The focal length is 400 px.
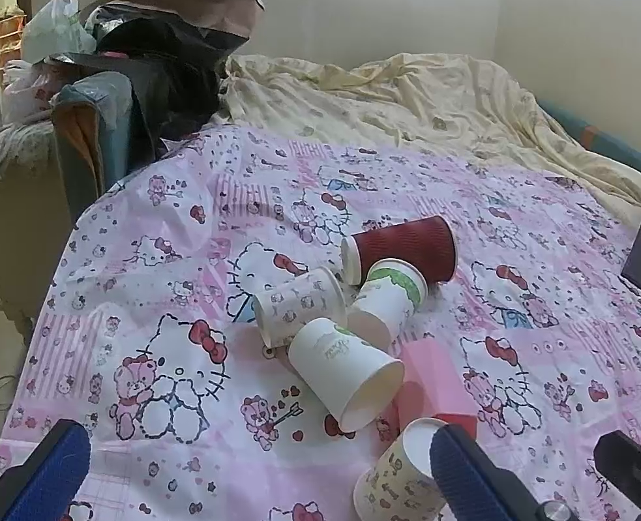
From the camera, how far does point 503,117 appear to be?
1400 millimetres

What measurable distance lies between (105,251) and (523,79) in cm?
181.1

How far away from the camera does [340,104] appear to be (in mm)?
1266

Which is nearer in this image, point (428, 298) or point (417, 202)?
point (428, 298)

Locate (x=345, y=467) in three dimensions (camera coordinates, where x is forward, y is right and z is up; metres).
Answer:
(0.286, 0.024, -0.160)

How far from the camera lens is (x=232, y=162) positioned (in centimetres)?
67.5

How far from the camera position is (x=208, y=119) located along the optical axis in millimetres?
1045

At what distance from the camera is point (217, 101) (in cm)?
113.0

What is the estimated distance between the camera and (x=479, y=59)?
155.0cm

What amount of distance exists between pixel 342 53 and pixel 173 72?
864 mm

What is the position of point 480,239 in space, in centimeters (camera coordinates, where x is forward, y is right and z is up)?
(63.9, 27.0, 4.0)

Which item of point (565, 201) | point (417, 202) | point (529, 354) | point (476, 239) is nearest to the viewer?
point (529, 354)

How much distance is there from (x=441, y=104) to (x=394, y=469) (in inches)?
57.19

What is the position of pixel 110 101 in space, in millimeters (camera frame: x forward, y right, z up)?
(473, -279, 231)

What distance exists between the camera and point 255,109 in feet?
3.605

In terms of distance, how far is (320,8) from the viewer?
4.891 ft

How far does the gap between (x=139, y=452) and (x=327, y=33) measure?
1.740 m

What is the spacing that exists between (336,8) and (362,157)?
104.5 cm

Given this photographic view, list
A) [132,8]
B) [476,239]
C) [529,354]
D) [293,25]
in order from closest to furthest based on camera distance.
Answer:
1. [529,354]
2. [476,239]
3. [132,8]
4. [293,25]

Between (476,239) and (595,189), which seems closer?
(476,239)

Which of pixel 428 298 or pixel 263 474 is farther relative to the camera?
pixel 428 298

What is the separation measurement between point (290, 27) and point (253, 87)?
18.65 inches

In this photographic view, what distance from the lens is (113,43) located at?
0.930 meters
